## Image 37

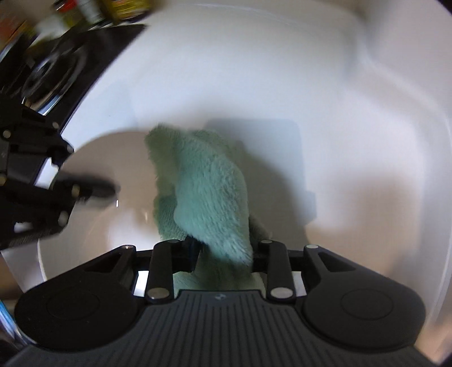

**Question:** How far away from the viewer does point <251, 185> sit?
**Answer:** 16.6 cm

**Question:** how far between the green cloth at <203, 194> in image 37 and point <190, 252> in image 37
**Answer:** 3.6 cm

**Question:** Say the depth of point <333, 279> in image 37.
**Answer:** 5.6 cm

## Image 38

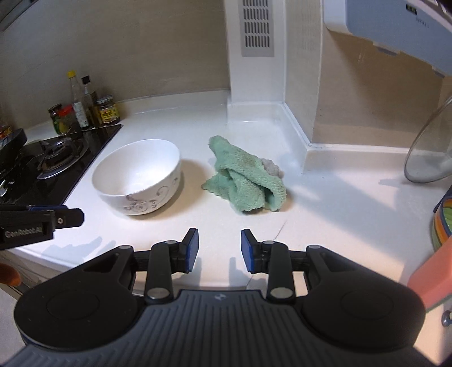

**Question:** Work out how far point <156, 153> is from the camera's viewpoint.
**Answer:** 34.6 cm

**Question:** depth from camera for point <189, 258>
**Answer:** 9.3 cm

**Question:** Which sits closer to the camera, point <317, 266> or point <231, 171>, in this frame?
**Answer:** Point <317, 266>

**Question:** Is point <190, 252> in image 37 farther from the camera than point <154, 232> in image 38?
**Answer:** No

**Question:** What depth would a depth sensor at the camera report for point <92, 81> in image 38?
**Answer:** 53.5 cm

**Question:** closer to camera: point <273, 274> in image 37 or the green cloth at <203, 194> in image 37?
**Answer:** Point <273, 274> in image 37

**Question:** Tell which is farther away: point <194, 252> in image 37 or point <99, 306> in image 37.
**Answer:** Point <194, 252> in image 37

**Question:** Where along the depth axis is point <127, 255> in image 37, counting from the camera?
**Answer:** 7.7 cm

